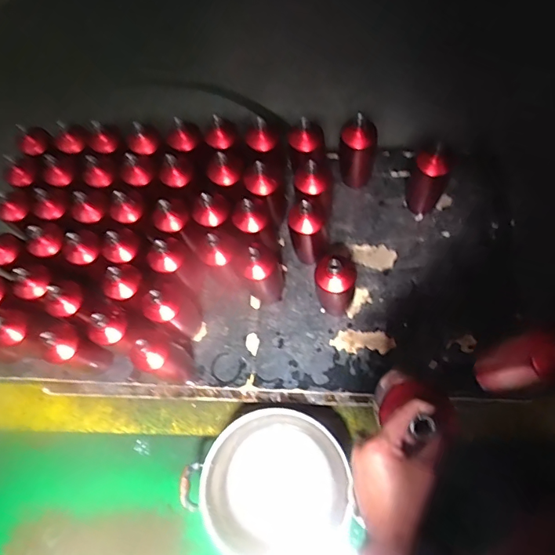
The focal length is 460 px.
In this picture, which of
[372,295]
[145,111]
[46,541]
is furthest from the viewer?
[145,111]

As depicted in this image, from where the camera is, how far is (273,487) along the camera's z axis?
42.29 inches

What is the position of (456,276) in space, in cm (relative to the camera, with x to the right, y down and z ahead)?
(42.2, -0.3, 108.3)

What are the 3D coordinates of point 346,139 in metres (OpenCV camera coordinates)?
(0.151, -0.302, 1.010)

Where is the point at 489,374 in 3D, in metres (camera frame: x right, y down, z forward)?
(0.295, 0.135, 0.640)

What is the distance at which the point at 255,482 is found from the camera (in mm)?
1074

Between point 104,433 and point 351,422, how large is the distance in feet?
2.303

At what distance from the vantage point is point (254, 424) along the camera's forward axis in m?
1.083

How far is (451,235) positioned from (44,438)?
124.4 centimetres

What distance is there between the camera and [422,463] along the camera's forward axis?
1.414 ft

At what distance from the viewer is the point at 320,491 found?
1074 millimetres

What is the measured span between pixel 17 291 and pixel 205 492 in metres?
0.600

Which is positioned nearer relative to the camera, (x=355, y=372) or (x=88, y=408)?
(x=355, y=372)

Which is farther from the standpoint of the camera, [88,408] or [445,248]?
[88,408]

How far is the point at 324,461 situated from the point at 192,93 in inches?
53.69

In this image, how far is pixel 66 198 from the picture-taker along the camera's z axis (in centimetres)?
103.6

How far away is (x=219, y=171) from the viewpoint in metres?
1.004

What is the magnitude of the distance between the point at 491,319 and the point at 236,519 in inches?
29.51

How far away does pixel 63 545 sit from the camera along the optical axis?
4.049 ft

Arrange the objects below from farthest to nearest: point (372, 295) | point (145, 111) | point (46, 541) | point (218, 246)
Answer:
point (145, 111), point (46, 541), point (372, 295), point (218, 246)

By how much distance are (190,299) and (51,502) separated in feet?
2.470

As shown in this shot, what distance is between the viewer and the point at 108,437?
1313 millimetres

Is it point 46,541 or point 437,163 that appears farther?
point 46,541
